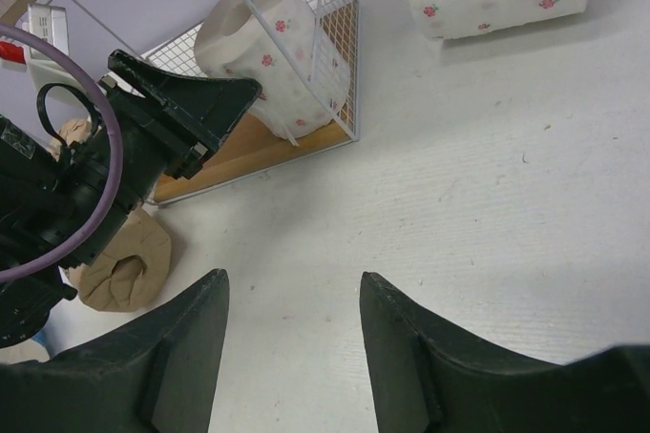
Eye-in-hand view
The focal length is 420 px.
Input: Suppose someone pokes the tan roll located at (117, 283) so it slides left in the picture; does it go toward the centre or away from the centre of the frame?
Output: away from the centre
Input: Suppose the image is a map with north at the top. Is the white flowered roll located at (482, 21) north of the tan roll located at (117, 283)?
Output: yes
Input: Suppose someone at the camera is told the white flowered roll located at (482, 21) is leftward of the tan roll located at (117, 283). Were they told the truth?
Output: no
